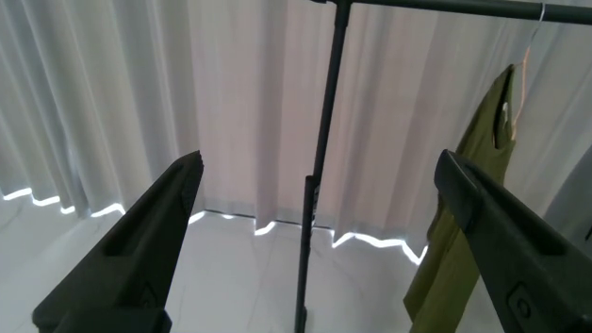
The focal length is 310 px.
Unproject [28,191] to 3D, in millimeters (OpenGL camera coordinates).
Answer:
(-1540, -146, -1711)

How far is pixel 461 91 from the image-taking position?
120.1cm

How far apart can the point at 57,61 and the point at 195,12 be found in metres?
0.67

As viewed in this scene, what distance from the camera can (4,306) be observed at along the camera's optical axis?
46.17 inches

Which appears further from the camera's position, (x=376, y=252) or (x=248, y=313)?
(x=376, y=252)

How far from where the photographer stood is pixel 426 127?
4.282 ft

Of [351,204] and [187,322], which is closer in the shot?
[187,322]

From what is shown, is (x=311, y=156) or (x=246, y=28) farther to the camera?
(x=311, y=156)

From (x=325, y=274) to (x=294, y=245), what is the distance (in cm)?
21.3

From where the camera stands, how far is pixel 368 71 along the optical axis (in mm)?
1222

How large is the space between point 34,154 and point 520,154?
7.769 feet

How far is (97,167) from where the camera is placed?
155.8cm

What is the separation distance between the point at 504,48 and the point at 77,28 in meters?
1.66

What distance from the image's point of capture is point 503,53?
1.10 meters

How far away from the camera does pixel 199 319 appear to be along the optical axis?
1.17m

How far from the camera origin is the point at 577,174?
1.29 metres

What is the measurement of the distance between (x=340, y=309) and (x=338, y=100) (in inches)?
34.51

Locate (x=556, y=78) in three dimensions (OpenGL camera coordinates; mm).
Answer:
(968, 326, -1114)

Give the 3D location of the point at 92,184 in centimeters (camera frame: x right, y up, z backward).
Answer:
(-107.2, -9.5, -158.0)

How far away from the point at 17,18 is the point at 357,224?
1.77 metres

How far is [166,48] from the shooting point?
1.25 m
